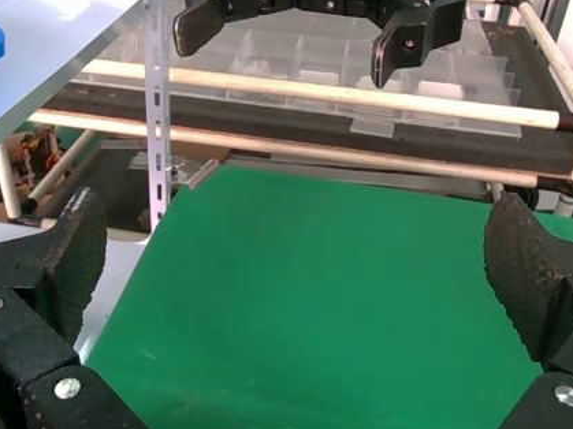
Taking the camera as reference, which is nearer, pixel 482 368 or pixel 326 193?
pixel 482 368

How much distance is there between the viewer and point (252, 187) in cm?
81.5

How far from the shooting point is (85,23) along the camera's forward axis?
475 millimetres

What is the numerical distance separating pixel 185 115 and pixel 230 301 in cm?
50.1

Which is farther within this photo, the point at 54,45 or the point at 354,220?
the point at 354,220

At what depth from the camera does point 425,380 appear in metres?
0.586

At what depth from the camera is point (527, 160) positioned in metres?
0.996

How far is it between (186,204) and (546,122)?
58.7 cm

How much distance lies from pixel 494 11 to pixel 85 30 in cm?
134.1

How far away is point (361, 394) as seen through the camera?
567 mm

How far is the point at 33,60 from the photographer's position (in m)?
0.418

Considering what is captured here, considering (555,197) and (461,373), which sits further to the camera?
(555,197)

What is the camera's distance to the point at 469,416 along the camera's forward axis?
55.9cm

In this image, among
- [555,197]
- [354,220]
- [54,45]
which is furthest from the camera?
[555,197]

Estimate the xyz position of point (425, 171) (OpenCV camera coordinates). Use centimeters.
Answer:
(23.5, -7.4, 101.5)

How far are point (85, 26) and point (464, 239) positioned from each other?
0.520 m

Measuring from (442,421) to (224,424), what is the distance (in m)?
0.195

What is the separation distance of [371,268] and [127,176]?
39.62 inches

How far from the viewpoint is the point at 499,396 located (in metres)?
0.579

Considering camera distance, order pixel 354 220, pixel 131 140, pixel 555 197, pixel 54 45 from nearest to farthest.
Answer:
pixel 54 45
pixel 354 220
pixel 555 197
pixel 131 140

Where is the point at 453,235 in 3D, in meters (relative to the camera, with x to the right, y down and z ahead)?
(0.211, 0.026, 0.769)

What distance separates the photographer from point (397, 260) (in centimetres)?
72.1

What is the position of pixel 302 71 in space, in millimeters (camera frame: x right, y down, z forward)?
(30, -271, 1113)
